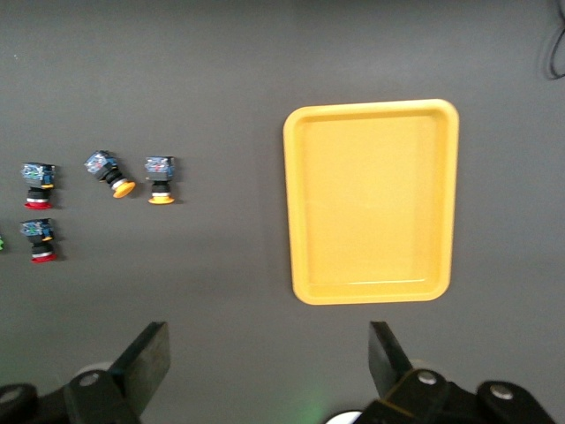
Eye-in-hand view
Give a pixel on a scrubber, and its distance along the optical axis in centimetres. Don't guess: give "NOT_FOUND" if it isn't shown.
NOT_FOUND
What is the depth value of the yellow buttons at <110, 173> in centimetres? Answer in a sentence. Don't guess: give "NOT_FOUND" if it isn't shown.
From the viewpoint of this photo, the yellow buttons at <110, 173> are 56.5 cm away.
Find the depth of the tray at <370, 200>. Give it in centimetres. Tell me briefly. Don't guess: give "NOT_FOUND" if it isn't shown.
The depth at the tray at <370, 200> is 57.7 cm.
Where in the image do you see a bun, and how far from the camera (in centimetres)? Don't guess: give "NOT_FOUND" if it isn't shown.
NOT_FOUND
